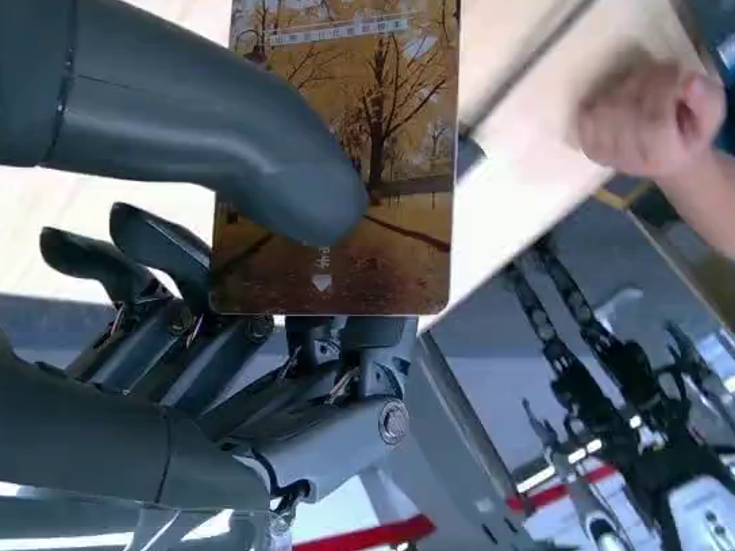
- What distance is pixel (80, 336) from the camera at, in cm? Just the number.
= 39.9
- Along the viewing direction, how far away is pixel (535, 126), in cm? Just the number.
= 43.0
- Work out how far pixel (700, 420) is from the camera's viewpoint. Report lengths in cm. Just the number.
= 196.7
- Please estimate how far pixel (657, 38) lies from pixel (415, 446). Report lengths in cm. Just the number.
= 114.9
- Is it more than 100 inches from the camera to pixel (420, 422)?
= Nope
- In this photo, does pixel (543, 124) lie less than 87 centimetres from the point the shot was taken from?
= Yep
